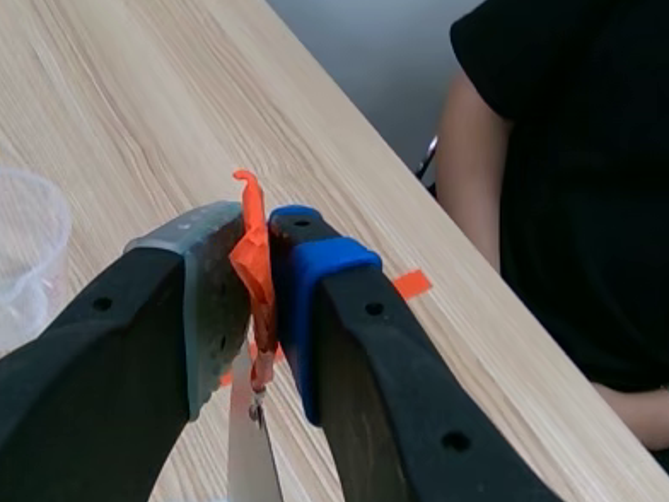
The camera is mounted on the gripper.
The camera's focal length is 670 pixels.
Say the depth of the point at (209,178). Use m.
The camera is 0.554 meters from the point at (209,178).
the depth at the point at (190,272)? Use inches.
Depth: 4.1 inches.
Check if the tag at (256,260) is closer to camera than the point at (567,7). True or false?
true
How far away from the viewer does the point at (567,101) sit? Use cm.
Depth: 69.8 centimeters.
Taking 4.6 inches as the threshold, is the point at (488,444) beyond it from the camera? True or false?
false
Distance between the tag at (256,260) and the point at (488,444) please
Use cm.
Somewhere around 5.7 centimeters.
